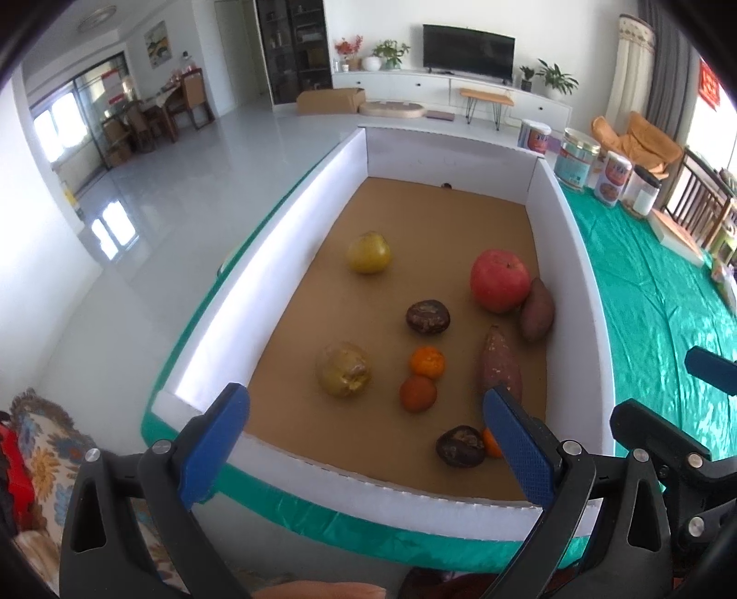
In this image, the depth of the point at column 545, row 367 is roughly 25.2 centimetres.
